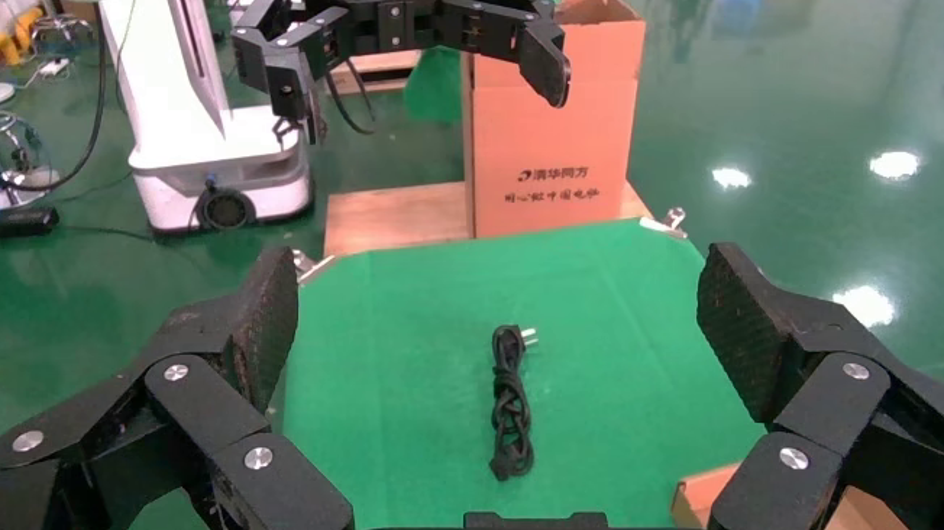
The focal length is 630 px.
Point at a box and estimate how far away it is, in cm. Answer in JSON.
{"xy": [545, 152], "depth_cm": 142.0}
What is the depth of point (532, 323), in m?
0.824
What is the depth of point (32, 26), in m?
3.493
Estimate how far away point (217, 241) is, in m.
2.138
